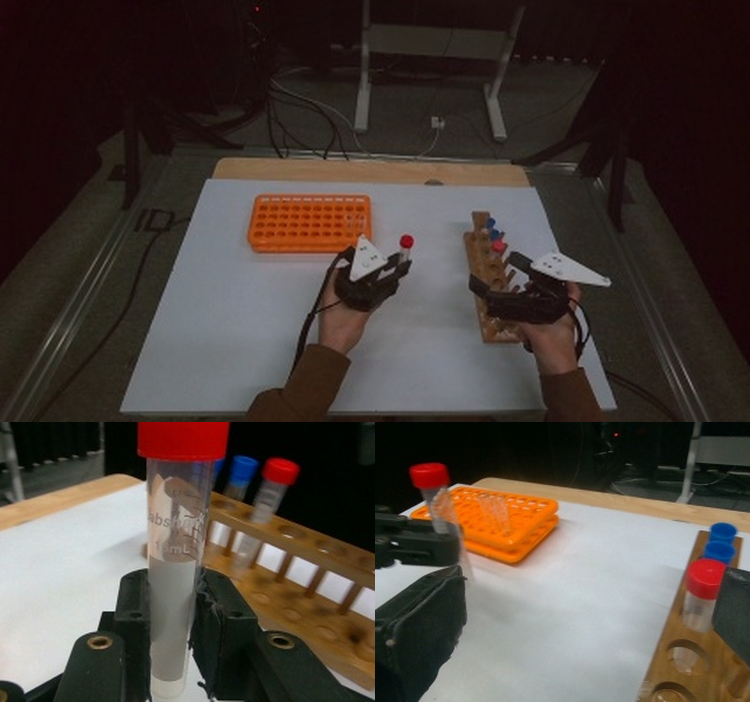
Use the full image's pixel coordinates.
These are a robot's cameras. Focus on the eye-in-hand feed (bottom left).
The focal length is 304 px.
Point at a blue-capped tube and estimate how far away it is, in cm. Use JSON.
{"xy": [237, 480], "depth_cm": 24.1}
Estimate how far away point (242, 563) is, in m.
0.278
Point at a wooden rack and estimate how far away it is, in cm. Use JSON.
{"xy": [336, 611], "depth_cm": 27.2}
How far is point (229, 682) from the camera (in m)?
0.077
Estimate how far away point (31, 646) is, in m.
0.237
